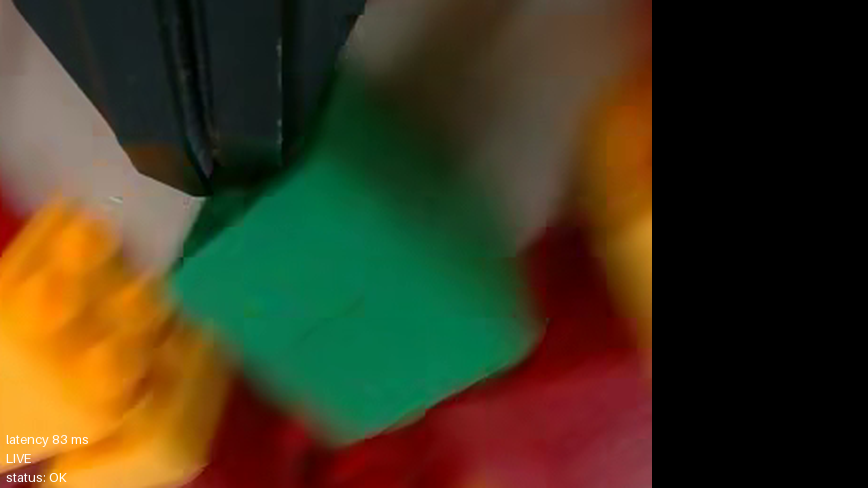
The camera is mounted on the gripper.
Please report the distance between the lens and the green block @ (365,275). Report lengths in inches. 3.6
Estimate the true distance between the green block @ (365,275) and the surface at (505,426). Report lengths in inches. 1.4
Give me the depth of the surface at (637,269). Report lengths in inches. 3.5
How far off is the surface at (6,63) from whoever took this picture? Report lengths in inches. 4.5
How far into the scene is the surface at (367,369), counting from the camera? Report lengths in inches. 4.0
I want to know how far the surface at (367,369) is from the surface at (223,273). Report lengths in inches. 0.9
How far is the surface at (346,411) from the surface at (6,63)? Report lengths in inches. 3.0
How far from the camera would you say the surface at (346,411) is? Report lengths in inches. 4.2
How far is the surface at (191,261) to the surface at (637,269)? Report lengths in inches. 2.1
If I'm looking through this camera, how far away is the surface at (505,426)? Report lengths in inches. 4.3
